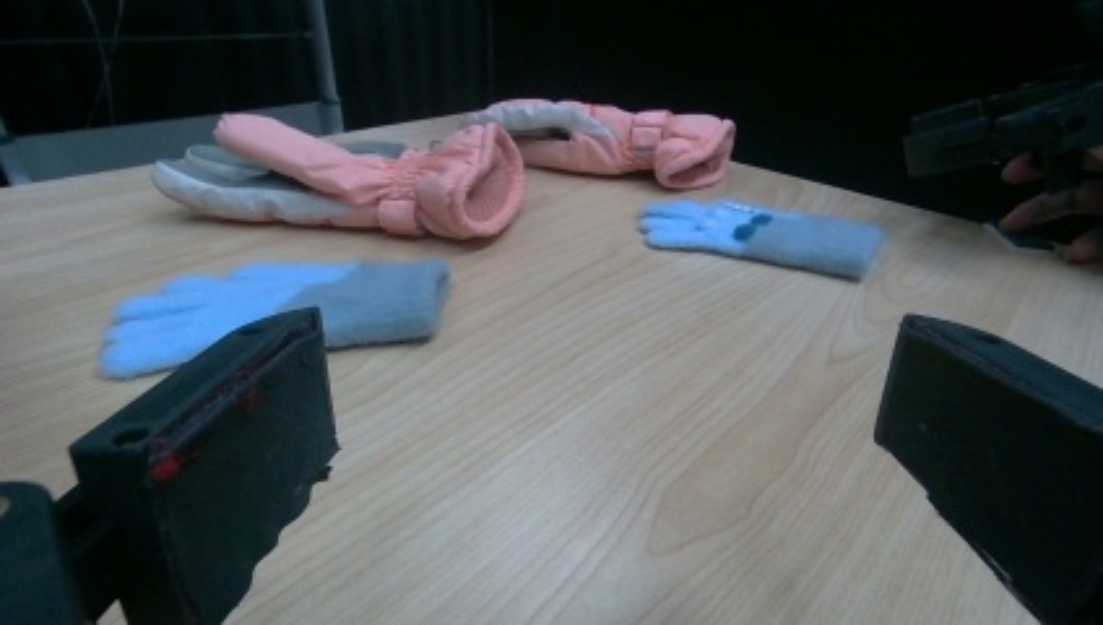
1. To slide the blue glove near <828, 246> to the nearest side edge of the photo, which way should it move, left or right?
Right
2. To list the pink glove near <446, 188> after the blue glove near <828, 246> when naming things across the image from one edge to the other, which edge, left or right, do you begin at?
Right
